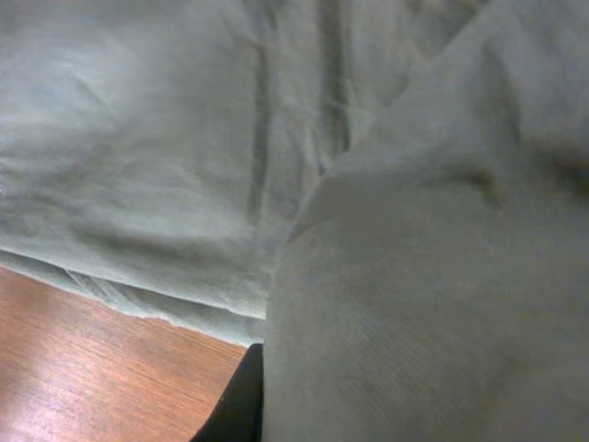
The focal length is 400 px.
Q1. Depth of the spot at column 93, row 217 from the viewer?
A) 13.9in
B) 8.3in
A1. B

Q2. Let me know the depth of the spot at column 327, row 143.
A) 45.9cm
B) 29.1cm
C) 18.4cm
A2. C

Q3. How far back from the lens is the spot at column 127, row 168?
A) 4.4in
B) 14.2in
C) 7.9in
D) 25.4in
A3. C

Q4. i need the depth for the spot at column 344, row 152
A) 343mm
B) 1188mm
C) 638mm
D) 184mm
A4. D

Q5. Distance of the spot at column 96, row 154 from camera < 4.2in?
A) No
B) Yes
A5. A

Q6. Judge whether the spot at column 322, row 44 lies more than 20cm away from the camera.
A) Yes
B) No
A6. B

